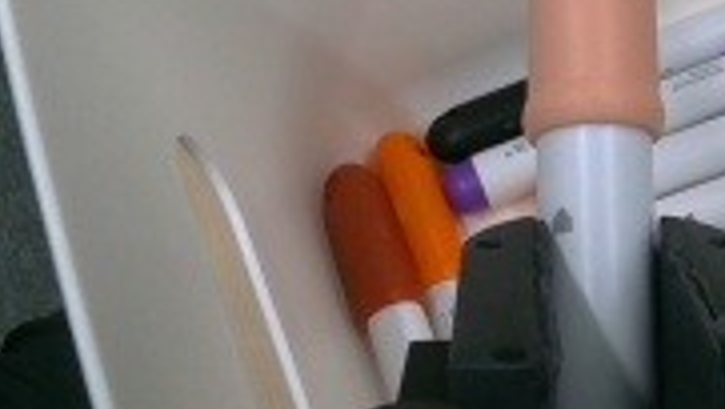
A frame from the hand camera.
the spot at pixel column 562, row 10 to the spot at pixel column 34, row 86 dist (millimeters) = 62
the spot at pixel column 666, row 366 to the spot at pixel column 550, row 230 dist (millimeters) = 21
the spot at pixel column 486, row 170 to the spot at pixel column 710, row 122 dist (millimeters) = 60
closest to lens, the spot at pixel column 486, row 170 or the spot at pixel column 562, row 10 = spot at pixel column 562, row 10
depth of the spot at pixel column 506, row 182 (millimeters) = 223
farther item, the spot at pixel column 710, row 122 vs the spot at pixel column 666, row 366 = spot at pixel column 710, row 122
